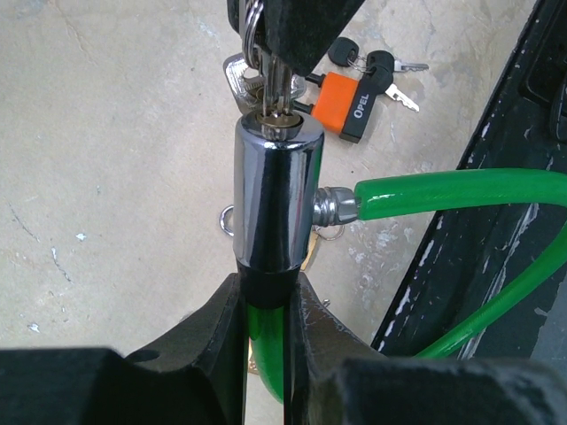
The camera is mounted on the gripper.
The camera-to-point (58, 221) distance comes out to 28.0 cm.
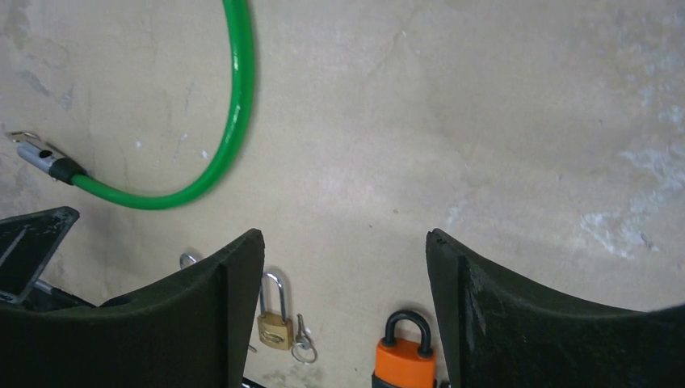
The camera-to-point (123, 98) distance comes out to 27.9 cm.
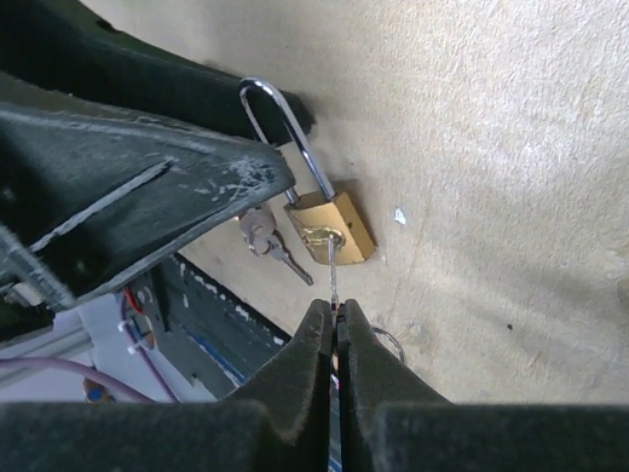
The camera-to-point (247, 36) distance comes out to 21.0 cm.
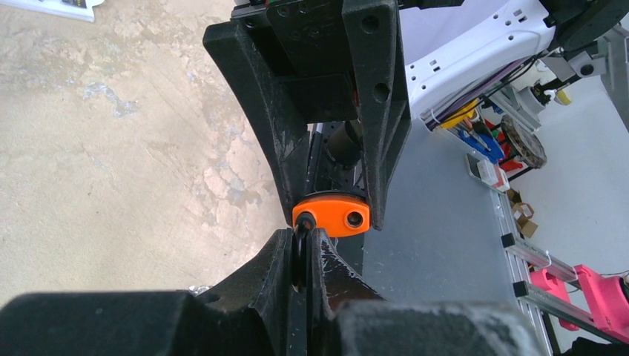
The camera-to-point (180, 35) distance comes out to 48.6 cm.
